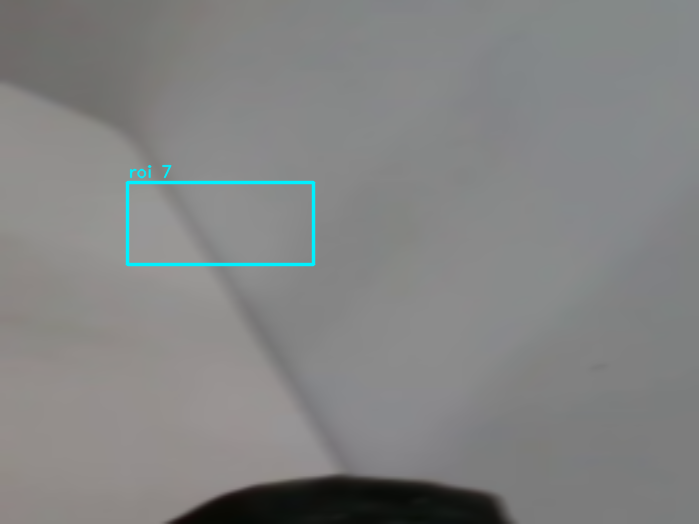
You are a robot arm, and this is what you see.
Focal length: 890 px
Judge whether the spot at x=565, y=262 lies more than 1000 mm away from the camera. No.
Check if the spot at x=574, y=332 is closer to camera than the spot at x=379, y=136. Yes.
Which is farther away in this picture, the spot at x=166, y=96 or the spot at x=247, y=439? spot at x=166, y=96
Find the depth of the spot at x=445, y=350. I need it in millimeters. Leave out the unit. 514
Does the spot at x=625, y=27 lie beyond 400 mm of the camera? Yes.
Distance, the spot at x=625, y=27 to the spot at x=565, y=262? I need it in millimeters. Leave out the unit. 129
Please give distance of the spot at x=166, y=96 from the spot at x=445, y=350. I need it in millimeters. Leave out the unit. 373
